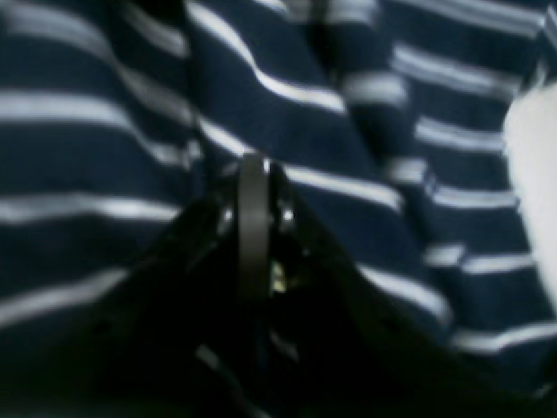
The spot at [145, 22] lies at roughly 13.4 centimetres from the camera.
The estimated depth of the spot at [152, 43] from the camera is 13.5 centimetres.
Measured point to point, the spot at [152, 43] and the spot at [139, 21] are 1.0 centimetres apart.
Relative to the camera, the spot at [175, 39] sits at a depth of 13.5 centimetres.
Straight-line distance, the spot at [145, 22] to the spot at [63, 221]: 8.0 centimetres.
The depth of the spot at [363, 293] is 7.1 centimetres.
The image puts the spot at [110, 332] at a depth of 5.9 centimetres.
